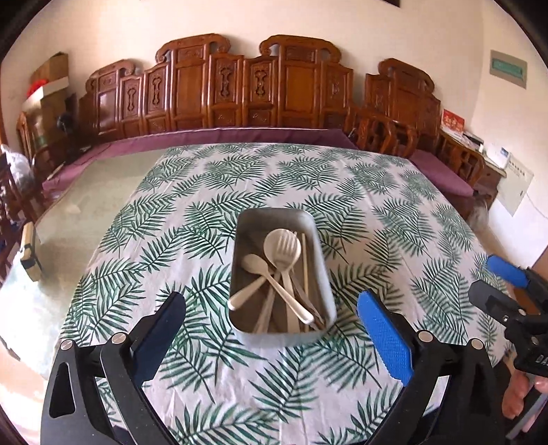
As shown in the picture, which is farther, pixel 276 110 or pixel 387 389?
pixel 276 110

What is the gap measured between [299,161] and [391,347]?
23.67 inches

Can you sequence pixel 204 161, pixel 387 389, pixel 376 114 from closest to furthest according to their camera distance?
pixel 387 389, pixel 204 161, pixel 376 114

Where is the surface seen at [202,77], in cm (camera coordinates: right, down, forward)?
(-45.2, -93.1, 108.8)

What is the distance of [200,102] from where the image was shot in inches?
45.85

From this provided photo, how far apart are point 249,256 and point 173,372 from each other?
0.202 meters

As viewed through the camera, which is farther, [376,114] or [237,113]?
[237,113]

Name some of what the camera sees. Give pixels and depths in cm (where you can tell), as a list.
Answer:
- tablecloth (377, 211): 46.0 cm
- small box (30, 253)
- fork (287, 244): 32.5 cm
- grey rectangular tray (320, 265): 28.6 cm

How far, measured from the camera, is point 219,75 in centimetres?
109.3

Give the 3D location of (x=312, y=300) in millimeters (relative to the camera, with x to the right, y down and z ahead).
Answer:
(55, 110, 286)

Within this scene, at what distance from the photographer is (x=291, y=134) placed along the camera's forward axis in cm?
114.9

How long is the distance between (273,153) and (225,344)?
1.850 ft

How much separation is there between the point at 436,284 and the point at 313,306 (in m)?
0.253

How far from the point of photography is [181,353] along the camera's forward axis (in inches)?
8.46

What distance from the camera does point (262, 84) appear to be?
3.739 feet

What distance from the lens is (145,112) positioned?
1149mm

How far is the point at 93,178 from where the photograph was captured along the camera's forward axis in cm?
54.9

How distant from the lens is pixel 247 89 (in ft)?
3.774
